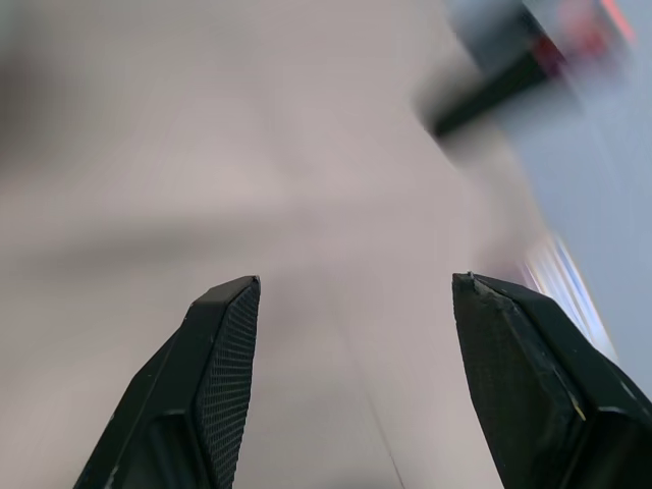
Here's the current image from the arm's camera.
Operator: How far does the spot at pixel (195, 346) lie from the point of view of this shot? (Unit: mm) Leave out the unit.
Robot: 67
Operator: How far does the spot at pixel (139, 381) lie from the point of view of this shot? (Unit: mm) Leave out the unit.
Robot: 63
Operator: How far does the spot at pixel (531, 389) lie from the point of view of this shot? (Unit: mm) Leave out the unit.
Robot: 63
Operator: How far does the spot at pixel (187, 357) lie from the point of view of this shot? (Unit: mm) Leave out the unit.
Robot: 65
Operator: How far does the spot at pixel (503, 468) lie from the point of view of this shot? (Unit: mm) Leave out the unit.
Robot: 72
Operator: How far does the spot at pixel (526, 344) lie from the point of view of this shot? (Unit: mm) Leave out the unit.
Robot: 66
